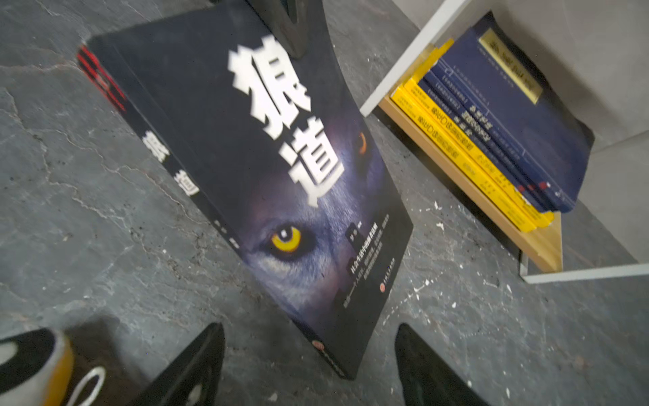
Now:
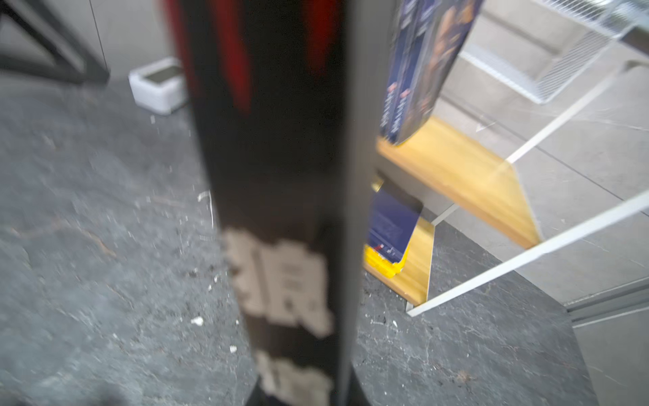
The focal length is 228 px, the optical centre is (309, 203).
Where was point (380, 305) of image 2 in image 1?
[492, 262]
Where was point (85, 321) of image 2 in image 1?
[118, 226]
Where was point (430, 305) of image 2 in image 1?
[578, 276]
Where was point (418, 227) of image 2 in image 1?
hidden
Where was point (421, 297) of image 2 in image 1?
[556, 263]
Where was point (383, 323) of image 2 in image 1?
[497, 285]
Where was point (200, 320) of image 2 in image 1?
hidden
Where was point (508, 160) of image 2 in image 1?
out of view
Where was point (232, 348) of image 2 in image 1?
hidden
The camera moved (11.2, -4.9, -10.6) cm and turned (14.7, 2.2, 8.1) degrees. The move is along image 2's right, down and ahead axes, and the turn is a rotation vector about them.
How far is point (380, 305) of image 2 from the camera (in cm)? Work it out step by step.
Same point in image 1: (492, 262)
Lens distortion: small
With the camera's turn undone = (492, 262) rotated by (-14.7, -2.2, -8.1) degrees = (504, 298)
Parallax in x = 504 - 380 = 124 px
Pixels from centre = 504 - 309 = 195 px
Depth = (focal length * move right - pixels from centre * move ahead) / parallax = (228 * 11.2 - 195 * (-10.6)) / 124 = (2553.6 - (-2067)) / 124 = 4620.6 / 124 = 37.3 cm
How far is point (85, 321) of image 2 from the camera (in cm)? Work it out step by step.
Same point in image 1: (118, 226)
Lens distortion: small, but non-square pixels can throw off triangulation
Depth by eye ~ 24.0 cm
